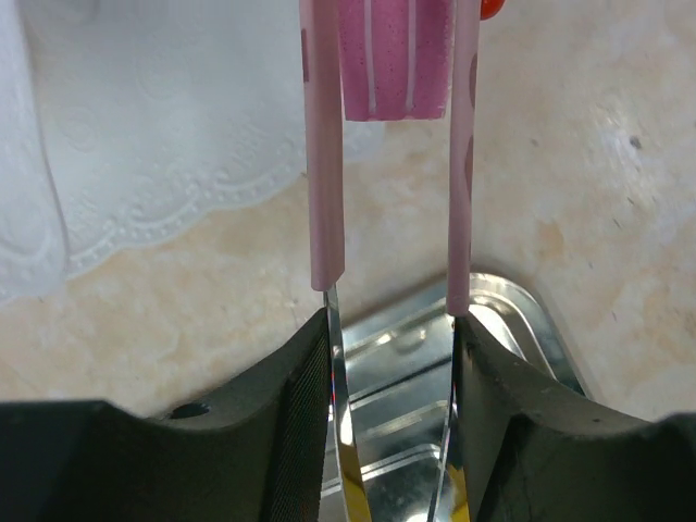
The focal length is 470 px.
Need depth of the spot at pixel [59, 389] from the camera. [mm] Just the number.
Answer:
313
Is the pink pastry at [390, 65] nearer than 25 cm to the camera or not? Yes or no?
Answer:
yes
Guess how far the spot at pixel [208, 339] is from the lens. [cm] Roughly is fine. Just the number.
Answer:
28
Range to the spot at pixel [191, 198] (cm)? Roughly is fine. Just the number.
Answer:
24
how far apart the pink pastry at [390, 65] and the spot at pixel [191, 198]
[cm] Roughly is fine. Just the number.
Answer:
15
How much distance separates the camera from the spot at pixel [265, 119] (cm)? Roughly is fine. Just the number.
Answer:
23
